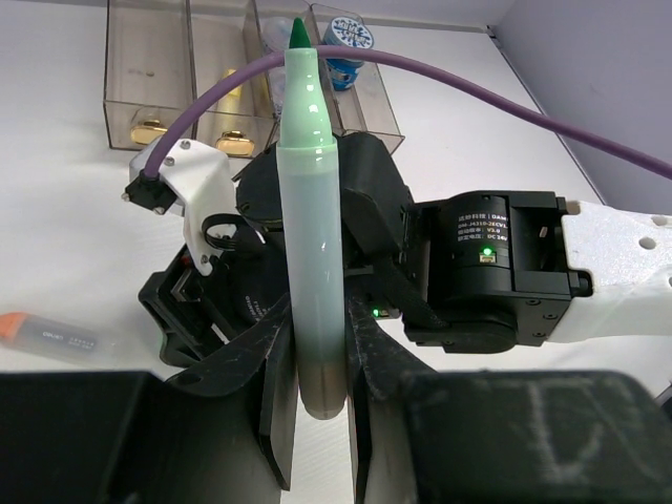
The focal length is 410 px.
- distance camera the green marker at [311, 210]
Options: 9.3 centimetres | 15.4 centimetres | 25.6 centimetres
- 9.3 centimetres
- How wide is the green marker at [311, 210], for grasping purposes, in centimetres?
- 1.3 centimetres
